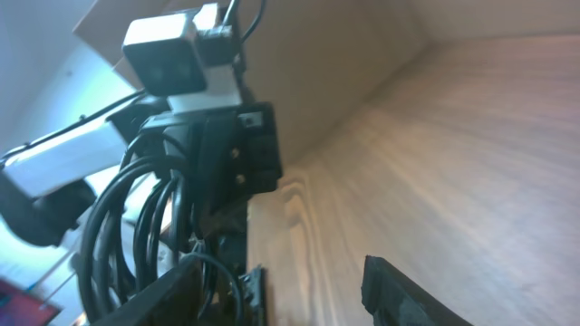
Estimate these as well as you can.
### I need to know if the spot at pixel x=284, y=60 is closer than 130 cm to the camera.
yes

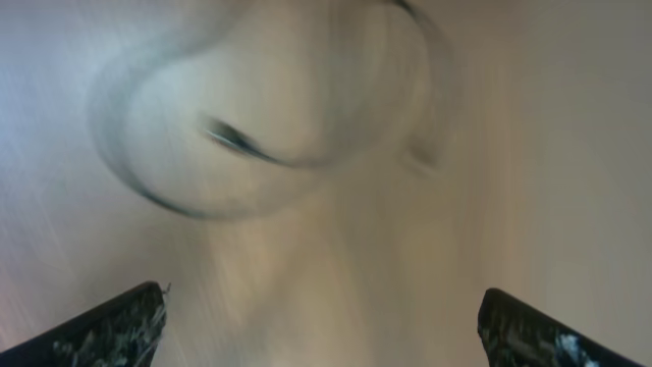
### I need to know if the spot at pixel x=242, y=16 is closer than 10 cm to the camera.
no

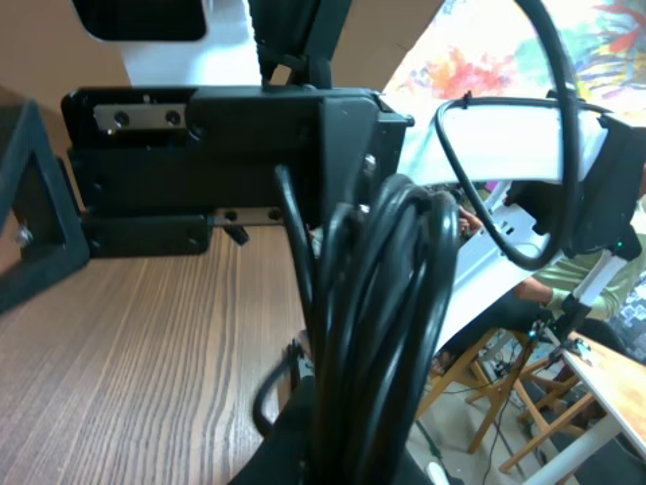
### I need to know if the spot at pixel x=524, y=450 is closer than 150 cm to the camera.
no

